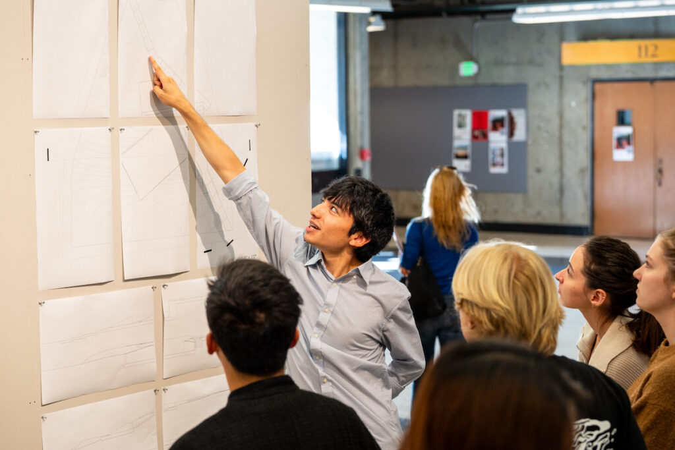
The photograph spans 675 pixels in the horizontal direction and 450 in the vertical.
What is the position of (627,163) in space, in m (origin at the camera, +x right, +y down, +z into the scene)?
(4.67, -0.99, 11.59)

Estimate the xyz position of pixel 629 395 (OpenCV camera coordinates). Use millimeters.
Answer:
(756, 441, 1861)

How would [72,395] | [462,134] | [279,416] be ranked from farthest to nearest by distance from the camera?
1. [462,134]
2. [72,395]
3. [279,416]

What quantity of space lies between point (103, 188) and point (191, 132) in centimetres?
36

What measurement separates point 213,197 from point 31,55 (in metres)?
0.73

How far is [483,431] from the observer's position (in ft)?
2.93

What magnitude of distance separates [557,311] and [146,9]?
151 centimetres

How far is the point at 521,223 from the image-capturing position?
1248 cm

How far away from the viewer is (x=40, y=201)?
2049mm

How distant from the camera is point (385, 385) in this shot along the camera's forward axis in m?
2.28

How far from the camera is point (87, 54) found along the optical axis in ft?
6.86

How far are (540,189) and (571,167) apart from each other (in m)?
0.62

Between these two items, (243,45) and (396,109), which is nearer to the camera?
(243,45)

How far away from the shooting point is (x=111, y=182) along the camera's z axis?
2.18m

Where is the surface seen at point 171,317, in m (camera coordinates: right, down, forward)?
(-0.54, 0.30, 2.36)

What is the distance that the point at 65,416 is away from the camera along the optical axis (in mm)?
2141

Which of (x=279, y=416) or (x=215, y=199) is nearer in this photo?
(x=279, y=416)

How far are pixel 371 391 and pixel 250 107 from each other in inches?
41.7

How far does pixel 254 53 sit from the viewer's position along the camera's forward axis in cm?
251

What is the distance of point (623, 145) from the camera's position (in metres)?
11.6

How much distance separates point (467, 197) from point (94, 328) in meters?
2.64

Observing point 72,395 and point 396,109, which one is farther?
point 396,109

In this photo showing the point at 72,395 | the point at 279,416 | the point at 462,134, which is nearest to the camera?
the point at 279,416
